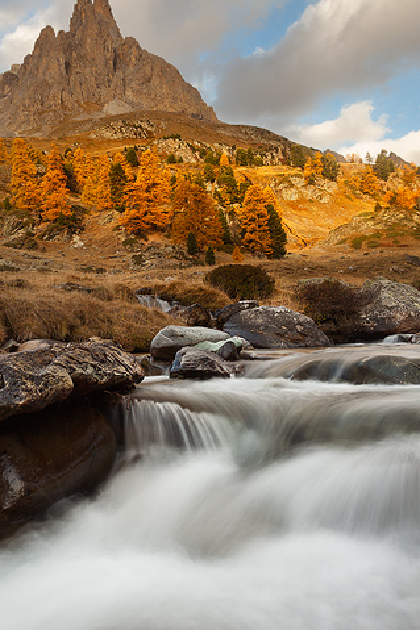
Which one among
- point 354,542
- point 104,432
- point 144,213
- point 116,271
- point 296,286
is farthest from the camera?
point 144,213

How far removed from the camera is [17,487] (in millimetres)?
5144

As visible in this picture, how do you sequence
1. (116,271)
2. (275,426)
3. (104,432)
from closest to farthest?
(104,432) → (275,426) → (116,271)

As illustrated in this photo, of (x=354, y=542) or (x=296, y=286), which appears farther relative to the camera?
(x=296, y=286)

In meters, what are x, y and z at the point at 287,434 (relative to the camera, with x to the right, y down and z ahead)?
(1.13, 1.78, 7.26)

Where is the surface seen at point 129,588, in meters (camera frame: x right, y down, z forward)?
(-0.72, 2.44, 4.18)

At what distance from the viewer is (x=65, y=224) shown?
55362 mm

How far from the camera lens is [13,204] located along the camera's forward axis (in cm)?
6411

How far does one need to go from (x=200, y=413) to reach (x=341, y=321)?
1408 centimetres

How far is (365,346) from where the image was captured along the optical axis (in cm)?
1649

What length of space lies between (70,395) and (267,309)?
13711mm

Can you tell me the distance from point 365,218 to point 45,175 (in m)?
49.9

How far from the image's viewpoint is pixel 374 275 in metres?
37.1

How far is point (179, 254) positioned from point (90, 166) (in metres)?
34.9

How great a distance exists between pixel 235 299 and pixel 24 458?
21.4 meters

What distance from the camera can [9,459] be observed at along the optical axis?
17.3 feet

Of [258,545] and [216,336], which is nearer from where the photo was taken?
[258,545]

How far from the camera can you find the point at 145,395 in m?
7.77

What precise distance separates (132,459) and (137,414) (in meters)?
0.79

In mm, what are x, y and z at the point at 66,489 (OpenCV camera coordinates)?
(-1709, 2080, 5553)

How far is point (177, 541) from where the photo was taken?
516cm

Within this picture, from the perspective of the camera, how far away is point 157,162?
194 feet
